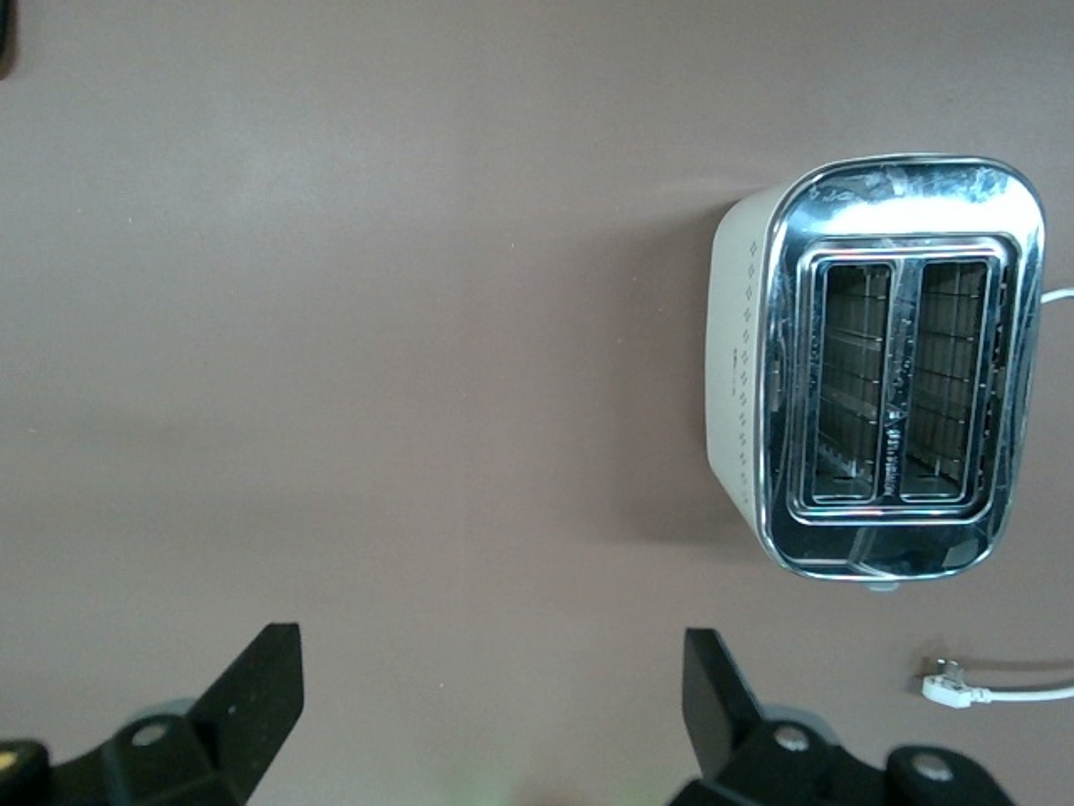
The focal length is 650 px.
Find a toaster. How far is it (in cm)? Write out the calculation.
Location: (870, 331)
Endpoints: (857, 580), (883, 156)
Apparent size = √((883 - 857)² + (580 - 156)²) = 425 px
True size ≈ 24.8 cm
Distance = focal length · true size / apparent size = 650 · 24.8 / 425 = 37.9 cm
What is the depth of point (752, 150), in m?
0.523
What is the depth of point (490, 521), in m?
0.595
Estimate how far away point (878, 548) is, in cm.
39.1
